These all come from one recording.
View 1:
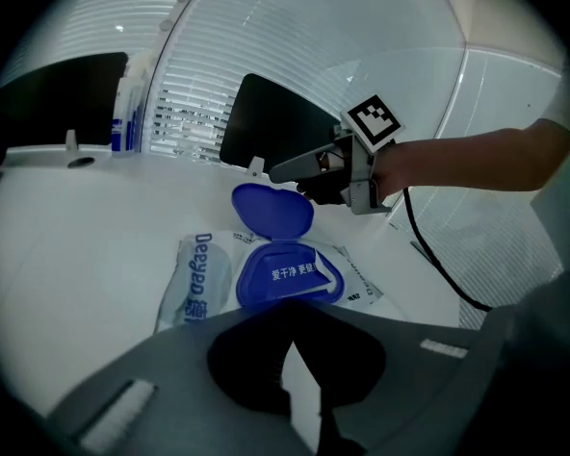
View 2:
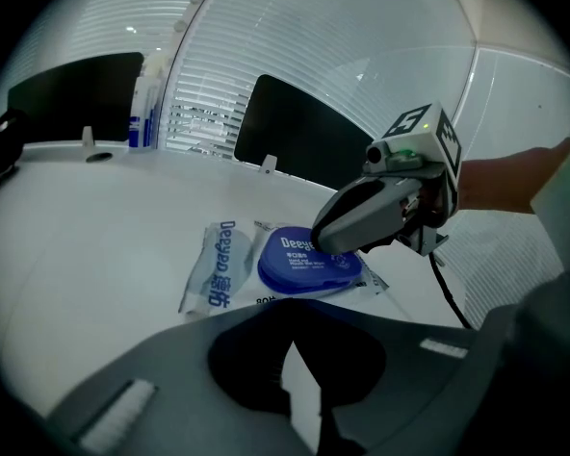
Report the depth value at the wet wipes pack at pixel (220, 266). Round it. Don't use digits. Eleven centimetres.
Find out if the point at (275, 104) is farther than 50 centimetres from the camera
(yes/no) No.
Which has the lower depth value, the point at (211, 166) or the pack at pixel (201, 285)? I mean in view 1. The pack at pixel (201, 285).
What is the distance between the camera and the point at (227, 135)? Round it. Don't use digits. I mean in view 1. Thirty-one centimetres.
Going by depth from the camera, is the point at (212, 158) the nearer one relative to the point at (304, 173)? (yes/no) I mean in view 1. No.
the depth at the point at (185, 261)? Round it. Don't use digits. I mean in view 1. Eleven centimetres.
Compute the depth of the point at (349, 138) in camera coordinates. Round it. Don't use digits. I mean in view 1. Fifteen centimetres.
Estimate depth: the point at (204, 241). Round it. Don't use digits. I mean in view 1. Twelve centimetres.
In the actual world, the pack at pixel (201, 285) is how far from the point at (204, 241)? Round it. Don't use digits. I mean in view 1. Four centimetres.
